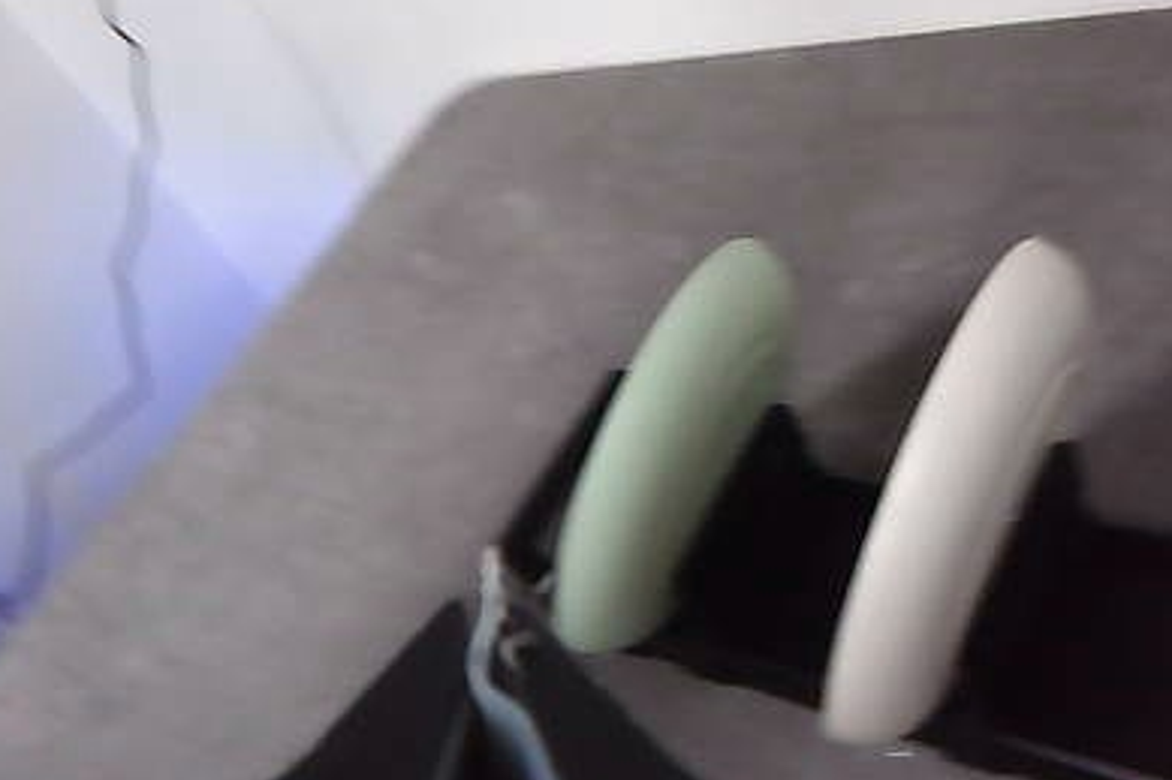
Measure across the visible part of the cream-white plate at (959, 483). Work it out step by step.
Real size ≈ 19.0 cm
Edge pixels: (848, 742), (1061, 246)
Size in pixels = sqrt((1061 - 848)^2 + (742 - 246)^2) = 540 px
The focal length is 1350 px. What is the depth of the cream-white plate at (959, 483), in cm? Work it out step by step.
Depth = focal length * real size / size in pixels = 1350 * 19.0 / 540 = 47.5 cm
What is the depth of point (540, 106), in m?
1.10
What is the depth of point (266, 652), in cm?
82.1
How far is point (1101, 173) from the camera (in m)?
0.73
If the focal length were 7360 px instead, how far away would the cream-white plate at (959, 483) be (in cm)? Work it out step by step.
Depth = focal length * real size / size in pixels = 7360 * 19.0 / 540 = 259.0 cm
